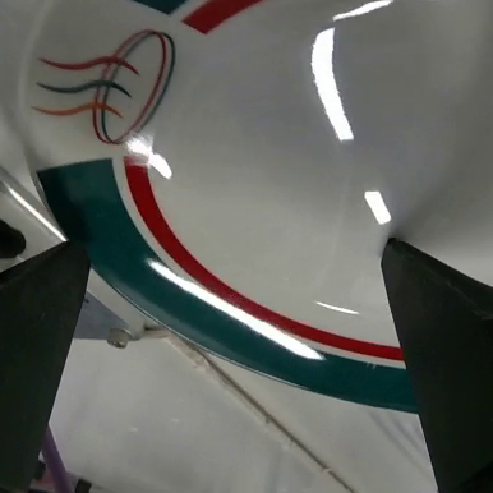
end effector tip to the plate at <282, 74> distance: 5.9 cm
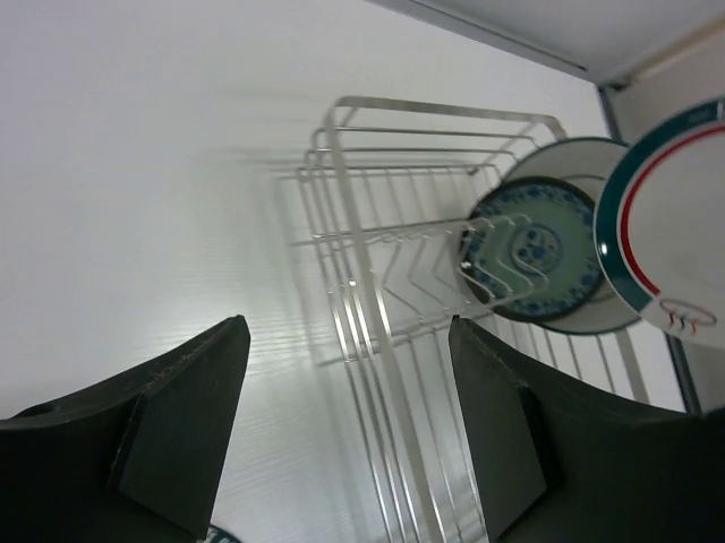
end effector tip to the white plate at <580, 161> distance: 39.2 cm
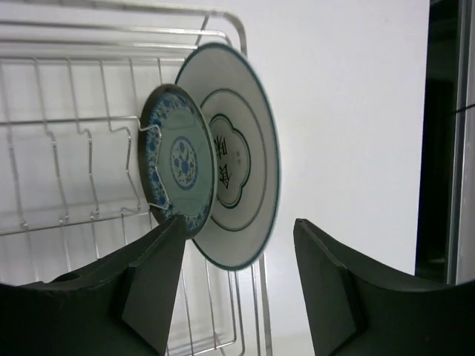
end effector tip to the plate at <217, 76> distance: 15.4 cm
